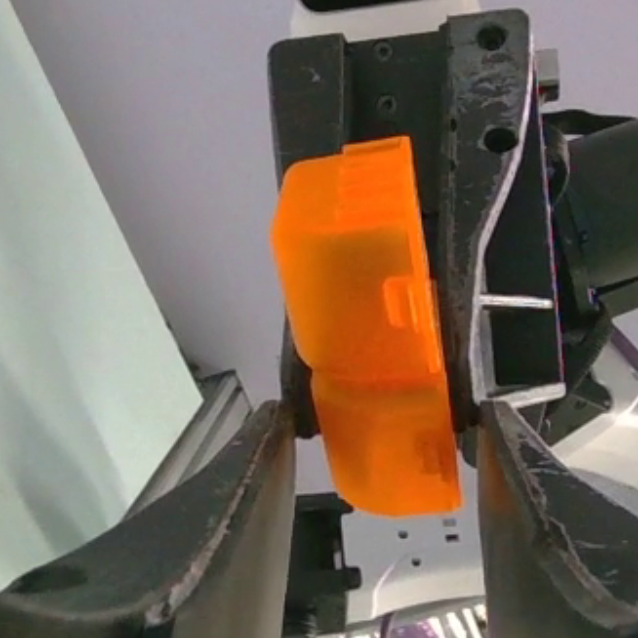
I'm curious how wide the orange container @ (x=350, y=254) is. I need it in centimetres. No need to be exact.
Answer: 2 cm wide.
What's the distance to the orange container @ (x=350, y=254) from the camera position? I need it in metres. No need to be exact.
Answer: Its depth is about 0.12 m.
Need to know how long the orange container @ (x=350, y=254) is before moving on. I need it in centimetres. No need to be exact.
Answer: About 6 cm.
